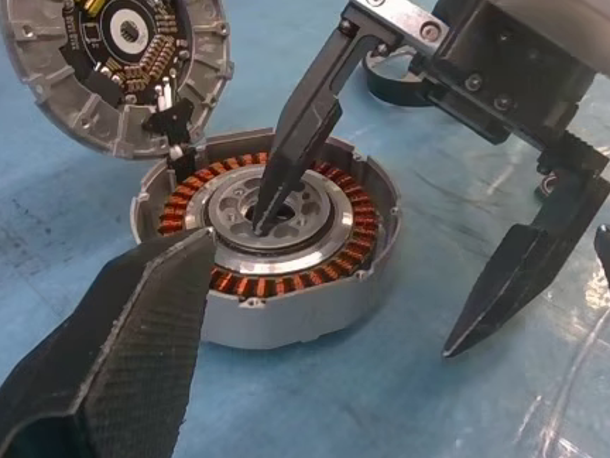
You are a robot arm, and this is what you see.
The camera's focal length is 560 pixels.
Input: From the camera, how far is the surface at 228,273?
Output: Approx. 7.0 in.
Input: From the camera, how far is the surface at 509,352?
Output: Approx. 7.4 in.
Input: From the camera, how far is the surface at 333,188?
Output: Approx. 8.2 in.
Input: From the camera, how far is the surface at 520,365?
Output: Approx. 7.3 in.
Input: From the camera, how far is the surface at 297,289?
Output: Approx. 6.8 in.
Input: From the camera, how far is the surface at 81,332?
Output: Approx. 2.7 in.
